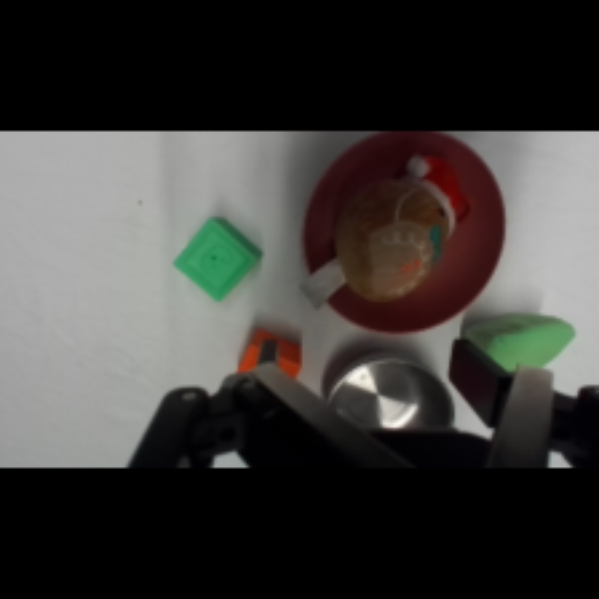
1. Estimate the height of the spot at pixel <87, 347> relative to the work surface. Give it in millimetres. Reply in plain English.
Measured up from the work surface, the spot at pixel <87, 347> is at 0 millimeters.
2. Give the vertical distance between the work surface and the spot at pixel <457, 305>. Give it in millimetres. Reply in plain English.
Relative to the work surface, the height of the spot at pixel <457, 305> is 48 millimeters.
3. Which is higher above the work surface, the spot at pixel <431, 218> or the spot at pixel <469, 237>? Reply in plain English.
Of the spot at pixel <431, 218> and the spot at pixel <469, 237>, the spot at pixel <431, 218> is higher.
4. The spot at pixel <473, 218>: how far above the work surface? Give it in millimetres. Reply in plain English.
The spot at pixel <473, 218> is 21 millimeters above the work surface.
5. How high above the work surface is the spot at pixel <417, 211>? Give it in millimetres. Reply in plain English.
The spot at pixel <417, 211> is 80 millimeters above the work surface.
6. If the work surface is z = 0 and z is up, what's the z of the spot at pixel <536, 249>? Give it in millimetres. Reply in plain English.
Relative to the work surface, the height of the spot at pixel <536, 249> is 0 millimeters.
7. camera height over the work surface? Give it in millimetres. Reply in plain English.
The camera is 347 millimeters above the work surface.
